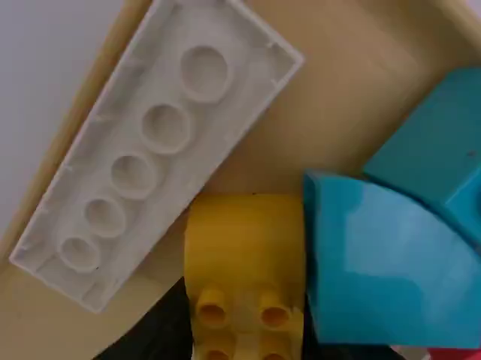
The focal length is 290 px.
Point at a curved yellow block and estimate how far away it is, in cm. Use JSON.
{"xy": [245, 240], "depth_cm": 7.1}
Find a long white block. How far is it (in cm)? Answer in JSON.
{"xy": [155, 97], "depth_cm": 6.6}
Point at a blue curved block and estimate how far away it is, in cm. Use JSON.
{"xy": [383, 277], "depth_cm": 5.6}
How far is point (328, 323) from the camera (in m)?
0.062
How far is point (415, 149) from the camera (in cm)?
6.4
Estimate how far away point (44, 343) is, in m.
0.122
